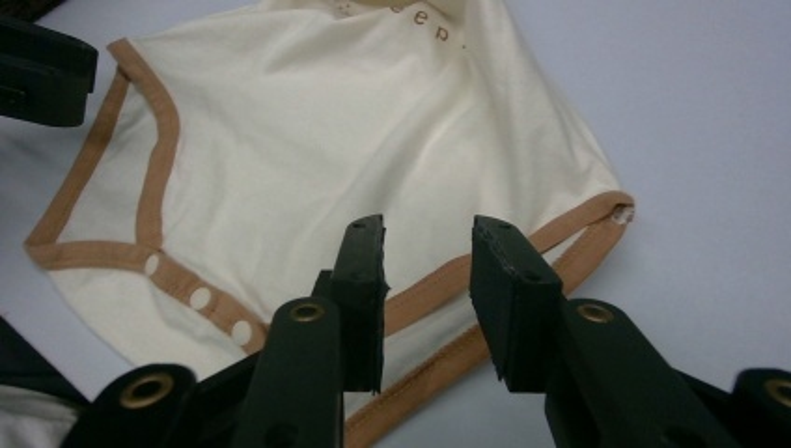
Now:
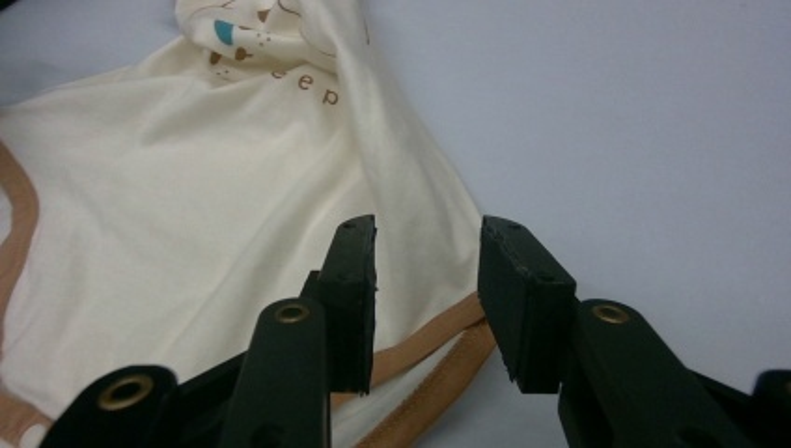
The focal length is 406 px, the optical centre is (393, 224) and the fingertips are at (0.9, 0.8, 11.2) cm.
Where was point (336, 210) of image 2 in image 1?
[453, 129]
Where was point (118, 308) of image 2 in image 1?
[259, 203]
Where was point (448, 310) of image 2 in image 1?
[567, 213]
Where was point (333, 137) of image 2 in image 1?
[444, 69]
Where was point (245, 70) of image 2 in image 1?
[365, 5]
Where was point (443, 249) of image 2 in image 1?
[564, 158]
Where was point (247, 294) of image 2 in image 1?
[374, 196]
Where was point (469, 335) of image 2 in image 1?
[591, 230]
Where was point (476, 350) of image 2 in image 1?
[600, 242]
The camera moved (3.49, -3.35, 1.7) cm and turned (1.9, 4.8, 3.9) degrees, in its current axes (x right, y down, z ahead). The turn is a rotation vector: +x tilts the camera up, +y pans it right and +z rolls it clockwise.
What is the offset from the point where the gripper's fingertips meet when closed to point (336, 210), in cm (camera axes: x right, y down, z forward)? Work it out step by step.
In image 1: (453, 129)
Lens distortion: small
With the camera's turn undone = (453, 129) rotated by (-1.9, -4.8, -3.9) degrees = (412, 141)
Parallax in x = 412 - 336 = 76 px
Pixels from centre = 412 - 393 = 19 px
Depth = (focal length · move right - pixels from centre · move ahead) / parallax = (406 · 3.49 - 19 · 1.7) / 76 = (1416.94 - 32.3) / 76 = 1384.64 / 76 = 18.2 cm
Right of the camera = (x - centre x) · depth / focal length = (336 - 393) · 18.2 / 406 = -2.6 cm
Down from the camera = (y - centre y) · depth / focal length = (210 - 224) · 18.2 / 406 = -0.6 cm
From the fingertips = (right, down, depth) - fingertips = (-2.6, -0.6, 18.2) - (0.9, 0.8, 11.2) = (-3.5, -1.4, 7.0) cm
If I closed now, would that point be between the fingertips? no
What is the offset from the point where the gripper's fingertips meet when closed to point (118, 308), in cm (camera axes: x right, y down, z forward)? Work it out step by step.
In image 1: (259, 203)
Lens distortion: small
With the camera's turn undone = (259, 203) rotated by (-1.9, -4.8, -3.9) degrees = (220, 227)
Parallax in x = 220 - 118 = 102 px
Pixels from centre = 220 - 393 = -173 px
Depth = (focal length · move right - pixels from centre · move ahead) / parallax = (406 · 3.49 - (-173) · 1.7) / 102 = (1416.94 - (-294.1)) / 102 = 1711.04 / 102 = 16.8 cm
Right of the camera = (x - centre x) · depth / focal length = (118 - 393) · 16.8 / 406 = -11.4 cm
Down from the camera = (y - centre y) · depth / focal length = (308 - 224) · 16.8 / 406 = 3.5 cm
From the fingertips = (right, down, depth) - fingertips = (-11.4, 3.5, 16.8) - (0.9, 0.8, 11.2) = (-12.3, 2.7, 5.6) cm
If I closed now, would that point be between the fingertips? no
